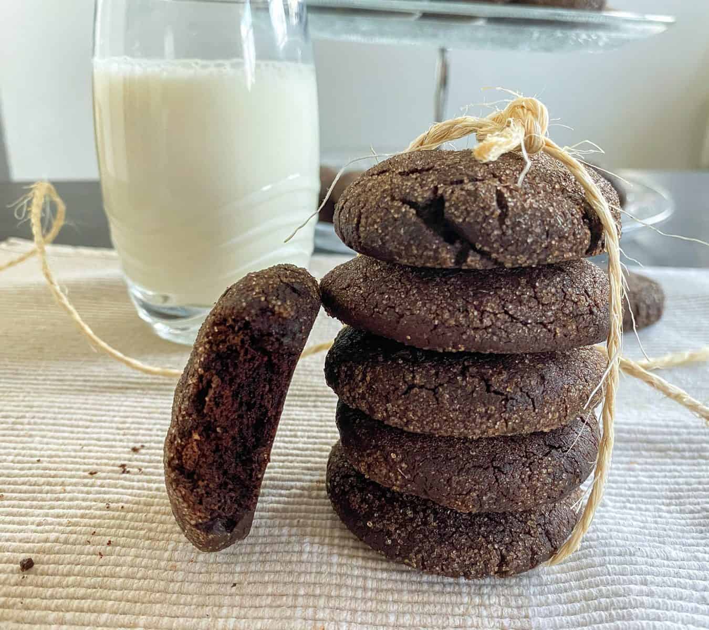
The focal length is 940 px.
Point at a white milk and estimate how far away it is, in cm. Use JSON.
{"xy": [206, 168], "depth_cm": 29.7}
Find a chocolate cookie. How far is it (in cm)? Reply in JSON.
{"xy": [471, 305], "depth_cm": 19.4}
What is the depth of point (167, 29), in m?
0.287
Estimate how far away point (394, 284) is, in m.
0.201
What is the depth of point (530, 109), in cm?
20.1
